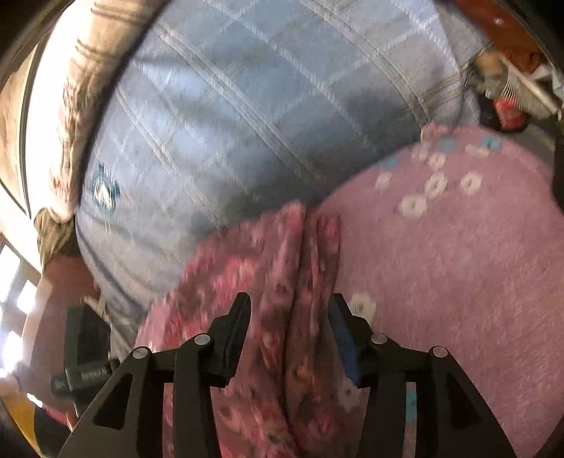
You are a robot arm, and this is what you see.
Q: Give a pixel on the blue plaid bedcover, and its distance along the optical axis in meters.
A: (247, 106), 0.22 m
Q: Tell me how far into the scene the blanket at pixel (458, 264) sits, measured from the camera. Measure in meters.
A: ~0.09 m.
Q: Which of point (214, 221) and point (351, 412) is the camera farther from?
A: Point (214, 221).
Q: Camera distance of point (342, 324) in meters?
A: ~0.09 m.
